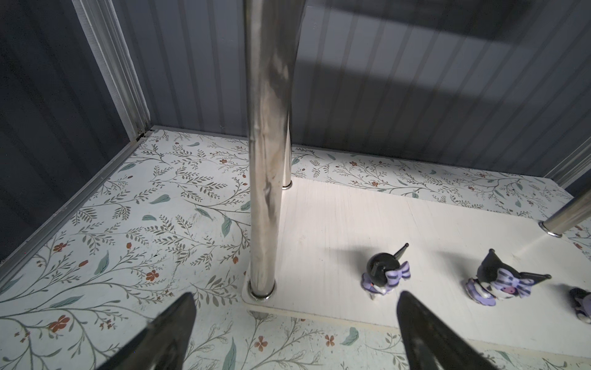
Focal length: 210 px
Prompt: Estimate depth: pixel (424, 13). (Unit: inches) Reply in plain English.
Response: In this image, the depth of pixel (424, 13) is roughly 15.8 inches.

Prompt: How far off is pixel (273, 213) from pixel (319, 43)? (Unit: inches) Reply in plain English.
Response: A string stretched from pixel (319, 43) to pixel (273, 213) would measure 16.7 inches.

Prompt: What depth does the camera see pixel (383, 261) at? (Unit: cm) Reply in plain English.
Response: The distance from the camera to pixel (383, 261) is 20.7 centimetres.

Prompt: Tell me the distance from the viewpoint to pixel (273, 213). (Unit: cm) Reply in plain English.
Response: The range from the camera to pixel (273, 213) is 14.2 centimetres.

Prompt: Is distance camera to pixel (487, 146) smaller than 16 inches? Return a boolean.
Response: False

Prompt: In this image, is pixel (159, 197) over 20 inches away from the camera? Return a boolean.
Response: False

